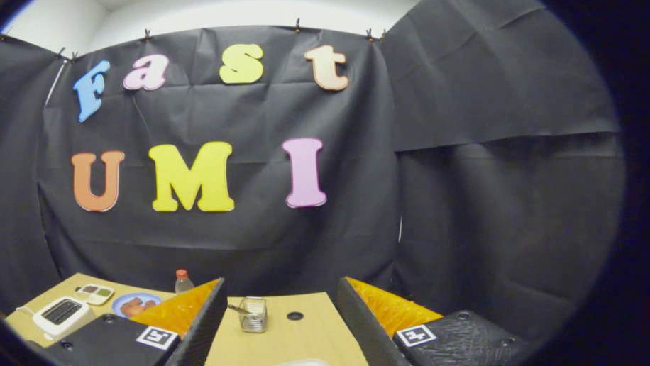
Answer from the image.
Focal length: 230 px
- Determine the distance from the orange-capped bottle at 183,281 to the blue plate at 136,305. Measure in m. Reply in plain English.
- Straight-line distance, the orange-capped bottle at 183,281 to the blue plate at 136,305: 0.303 meters.
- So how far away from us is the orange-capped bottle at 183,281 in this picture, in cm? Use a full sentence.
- The orange-capped bottle at 183,281 sits 49.6 centimeters from the camera.
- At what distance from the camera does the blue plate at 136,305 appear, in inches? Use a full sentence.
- From where the picture was taken, the blue plate at 136,305 is about 18.5 inches away.
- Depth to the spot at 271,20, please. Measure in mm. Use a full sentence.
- The spot at 271,20 appears at a camera distance of 885 millimeters.
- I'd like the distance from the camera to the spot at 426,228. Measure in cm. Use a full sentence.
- Seen from the camera, the spot at 426,228 lies at a depth of 83.8 centimeters.
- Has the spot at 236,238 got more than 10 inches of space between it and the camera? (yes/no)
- Yes
